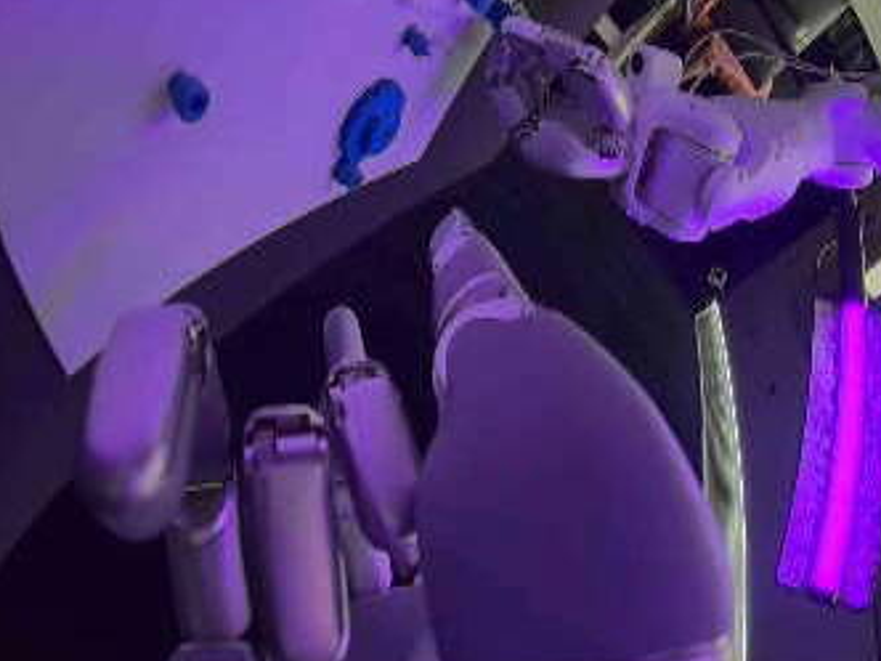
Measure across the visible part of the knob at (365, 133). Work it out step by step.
Physical span ≈ 7.7 cm
Edges: (335, 179), (397, 87)
Span in pixels = √((397 − 335)² + (179 − 87)²) = 111 px
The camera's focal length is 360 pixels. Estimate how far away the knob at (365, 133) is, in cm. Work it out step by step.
Distance from the camera = focal length × physical span / span in pixels = 360 × 7.7 / 111 = 25.0 cm
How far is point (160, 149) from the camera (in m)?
0.111
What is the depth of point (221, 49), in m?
0.102
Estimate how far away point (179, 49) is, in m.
0.085
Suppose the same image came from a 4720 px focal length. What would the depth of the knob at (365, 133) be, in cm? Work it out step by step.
Distance from the camera = focal length × physical span / span in pixels = 4720 × 7.7 / 111 = 327.4 cm
